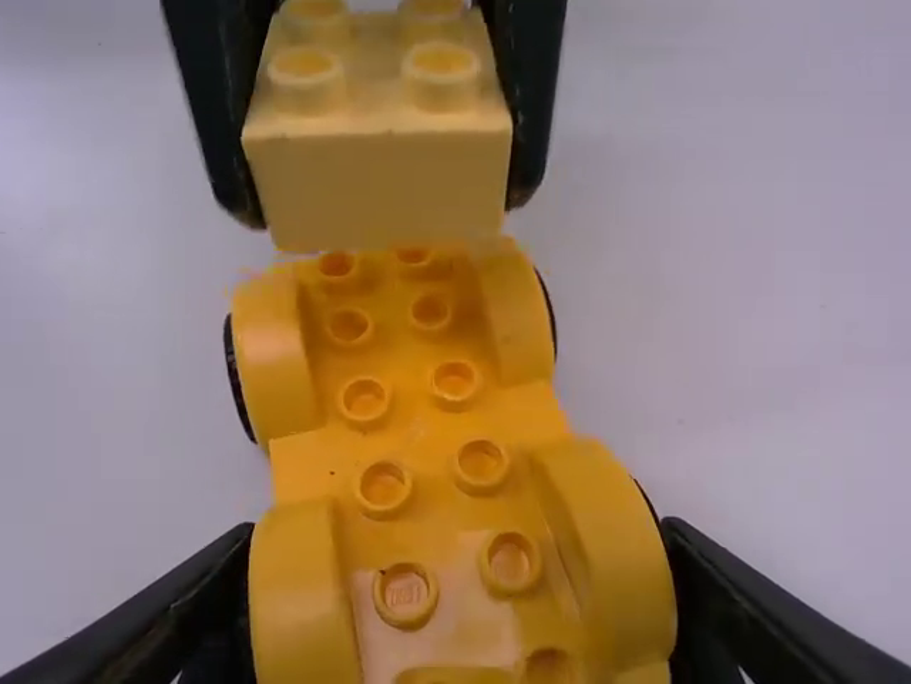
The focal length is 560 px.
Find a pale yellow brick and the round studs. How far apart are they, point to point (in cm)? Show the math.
Pale yellow brick: at (392, 187), depth ≈ 7.2 cm
Round studs: at (386, 489), depth ≈ 8.6 cm
Gap in the image plane ≈ 4.2 cm
Depth gap = 8.6 - 7.2 = 1.4 cm
Straight-line distance = √(gap in the image plane² + depth gap²) = √(4.2² + 1.4²) = 4.4 cm
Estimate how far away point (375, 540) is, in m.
0.080
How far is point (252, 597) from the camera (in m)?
0.068
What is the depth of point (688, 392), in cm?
12.8
